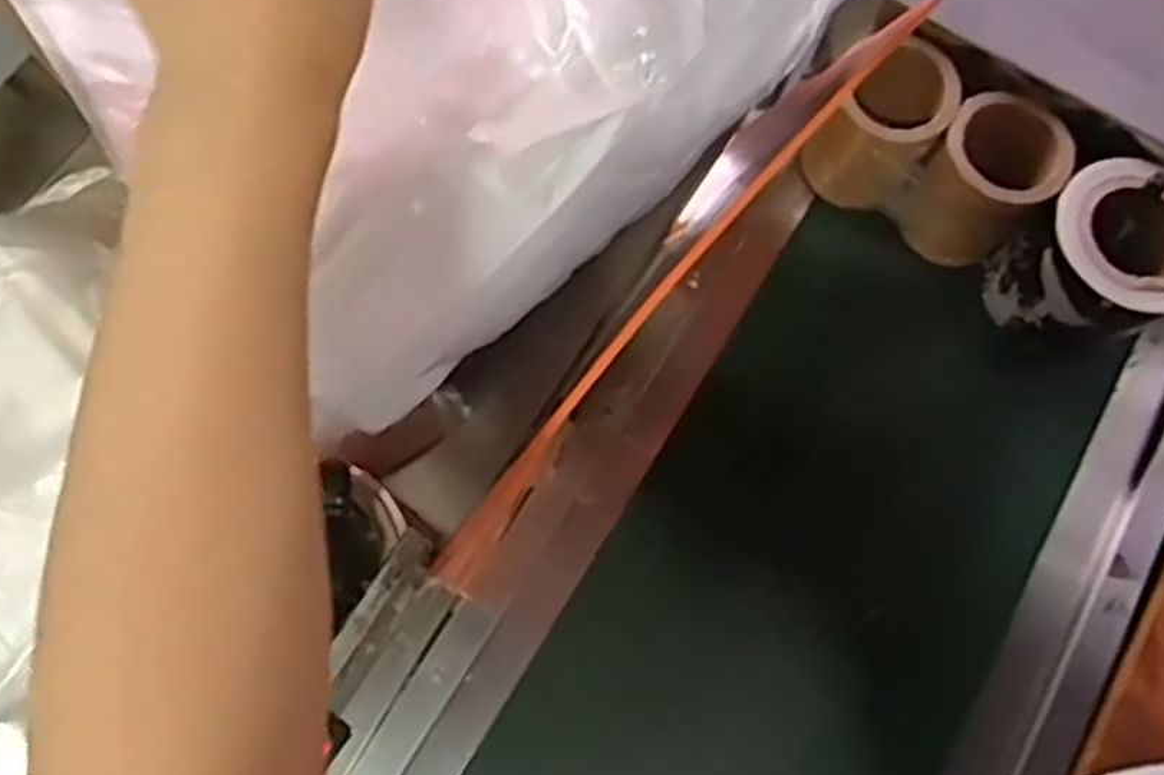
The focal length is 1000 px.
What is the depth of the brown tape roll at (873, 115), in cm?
84.7
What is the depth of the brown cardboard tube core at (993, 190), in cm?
83.7
